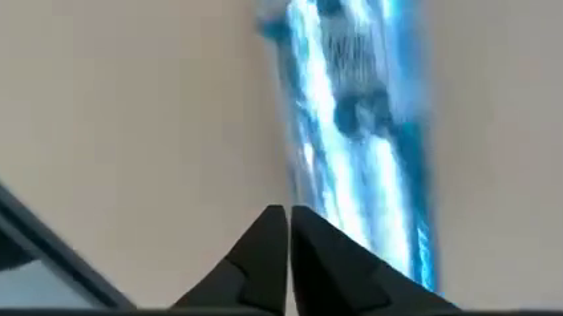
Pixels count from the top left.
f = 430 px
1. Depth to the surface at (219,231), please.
It's roughly 0.190 m from the lens.
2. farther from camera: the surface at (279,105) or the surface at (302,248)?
I think the surface at (279,105).
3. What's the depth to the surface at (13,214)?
Estimated at 0.186 m.
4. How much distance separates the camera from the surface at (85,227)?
About 0.190 m from the camera.
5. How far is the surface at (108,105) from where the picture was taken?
About 0.171 m from the camera.
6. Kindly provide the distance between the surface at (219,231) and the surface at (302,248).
I get 0.109 m.
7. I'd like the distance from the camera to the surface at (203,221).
Approximately 0.188 m.
